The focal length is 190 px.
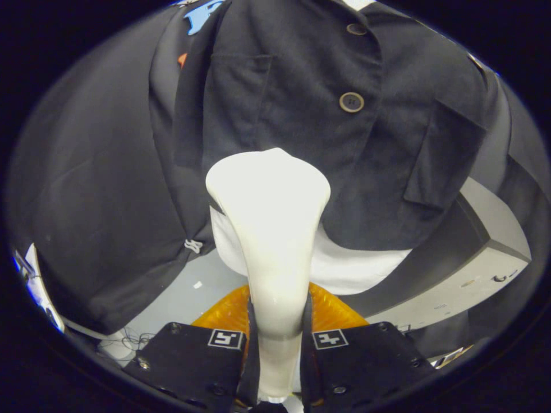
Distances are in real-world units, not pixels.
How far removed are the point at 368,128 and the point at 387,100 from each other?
0.045 meters

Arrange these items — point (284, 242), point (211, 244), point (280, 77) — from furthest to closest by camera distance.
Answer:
point (211, 244) → point (280, 77) → point (284, 242)

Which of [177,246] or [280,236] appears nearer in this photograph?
[280,236]

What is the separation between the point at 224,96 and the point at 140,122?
0.747 meters

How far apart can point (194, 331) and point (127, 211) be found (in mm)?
1029

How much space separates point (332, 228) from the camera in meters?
0.231

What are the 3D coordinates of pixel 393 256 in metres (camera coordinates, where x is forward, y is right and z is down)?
(0.247, 0.187, 0.090)

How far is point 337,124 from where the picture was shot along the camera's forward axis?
16.1 centimetres

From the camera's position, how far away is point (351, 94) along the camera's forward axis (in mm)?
139

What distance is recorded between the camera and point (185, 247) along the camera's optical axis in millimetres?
1294

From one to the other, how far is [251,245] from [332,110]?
15.8cm

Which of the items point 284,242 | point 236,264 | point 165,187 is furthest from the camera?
point 165,187

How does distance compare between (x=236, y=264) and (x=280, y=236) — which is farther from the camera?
(x=236, y=264)

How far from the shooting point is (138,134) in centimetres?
61.2

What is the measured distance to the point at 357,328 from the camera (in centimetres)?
6.5

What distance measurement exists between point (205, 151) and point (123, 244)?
1035mm

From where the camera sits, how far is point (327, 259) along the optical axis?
273mm

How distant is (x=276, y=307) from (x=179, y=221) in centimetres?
120.4

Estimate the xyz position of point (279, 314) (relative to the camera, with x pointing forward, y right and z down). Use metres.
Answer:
(0.097, 0.002, 0.075)

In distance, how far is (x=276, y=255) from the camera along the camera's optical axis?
0.372 feet

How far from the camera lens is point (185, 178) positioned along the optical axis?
94.8cm

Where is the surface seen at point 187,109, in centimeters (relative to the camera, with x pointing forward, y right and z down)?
(19.8, -11.7, -14.8)

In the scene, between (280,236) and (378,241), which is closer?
(280,236)
